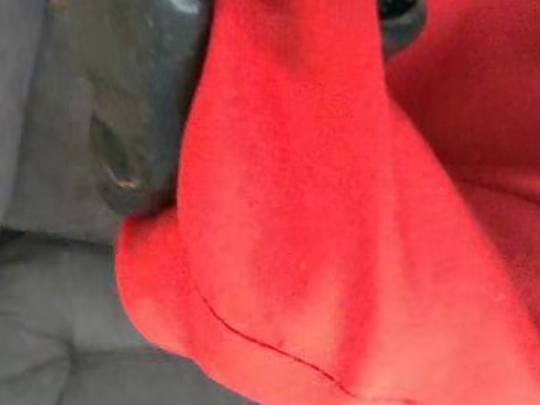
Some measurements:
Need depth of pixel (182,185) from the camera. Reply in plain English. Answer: From the lens, pixel (182,185) is about 6.0 centimetres away.
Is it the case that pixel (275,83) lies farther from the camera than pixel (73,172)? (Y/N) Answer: N
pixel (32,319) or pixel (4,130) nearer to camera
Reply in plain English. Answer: Looking at pixel (32,319) and pixel (4,130), what sits nearer the lens is pixel (4,130).
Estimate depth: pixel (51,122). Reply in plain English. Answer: Along the camera's viewing axis, pixel (51,122) is 45.6 centimetres out.
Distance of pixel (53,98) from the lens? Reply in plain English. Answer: From the lens, pixel (53,98) is about 43.7 centimetres away.
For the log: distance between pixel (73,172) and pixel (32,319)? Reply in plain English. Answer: The estimated distance from pixel (32,319) to pixel (73,172) is 18.1 centimetres.
